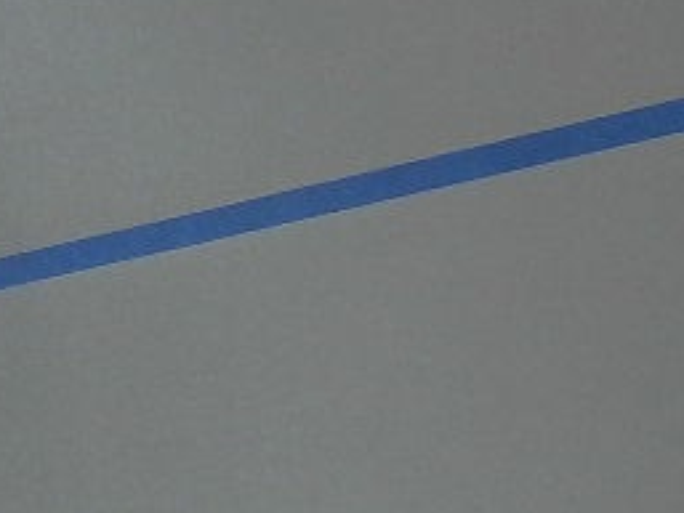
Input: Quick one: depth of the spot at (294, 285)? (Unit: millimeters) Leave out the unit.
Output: 410
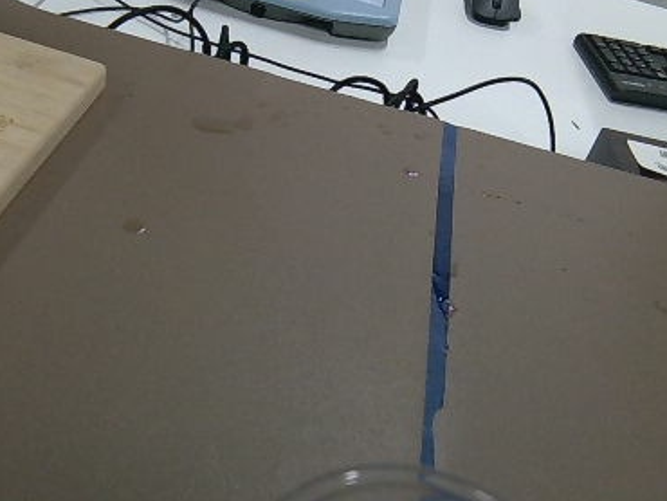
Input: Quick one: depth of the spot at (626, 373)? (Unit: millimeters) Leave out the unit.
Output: 451
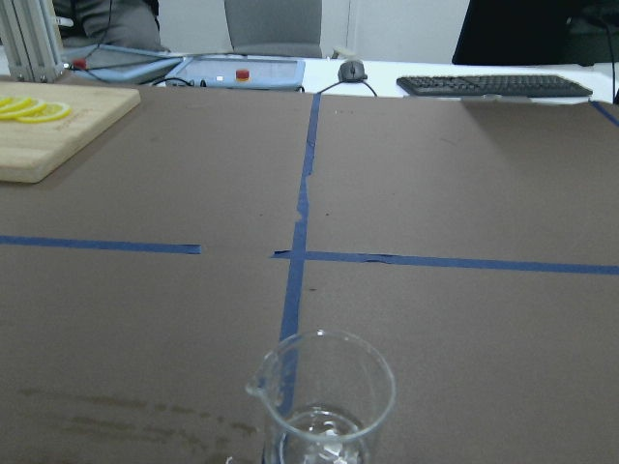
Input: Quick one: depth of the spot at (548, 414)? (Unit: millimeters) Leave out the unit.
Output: 221
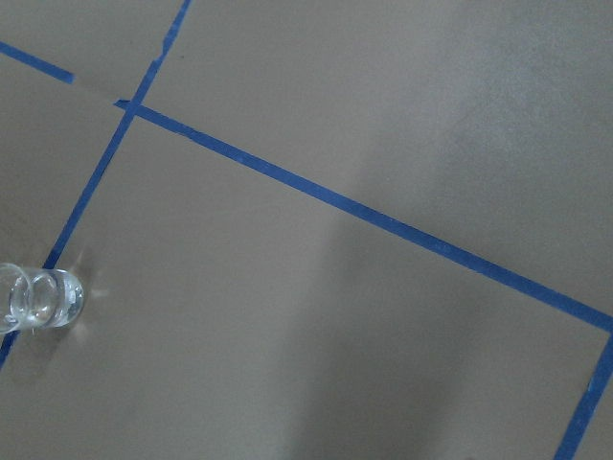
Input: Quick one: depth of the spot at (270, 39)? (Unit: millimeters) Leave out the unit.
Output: 362
